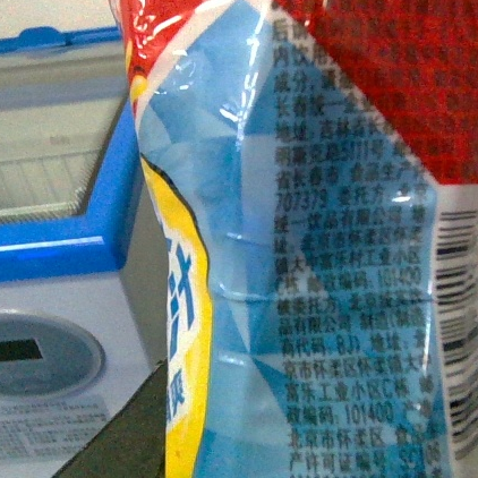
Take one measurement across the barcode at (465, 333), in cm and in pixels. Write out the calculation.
Real span ≈ 3.2 cm
Endpoints: (453, 211), (477, 448)
Apparent span = √((477 − 453)² + (448 − 211)²) = 238 px
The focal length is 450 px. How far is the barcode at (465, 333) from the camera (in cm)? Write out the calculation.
Depth = focal length × real span / apparent span = 450 × 3.2 / 238 = 6.1 cm
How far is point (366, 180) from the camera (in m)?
0.060
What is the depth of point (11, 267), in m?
0.275
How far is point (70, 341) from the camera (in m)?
0.302
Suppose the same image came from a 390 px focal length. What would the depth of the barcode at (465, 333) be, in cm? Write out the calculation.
Depth = focal length × real span / apparent span = 390 × 3.2 / 238 = 5.2 cm
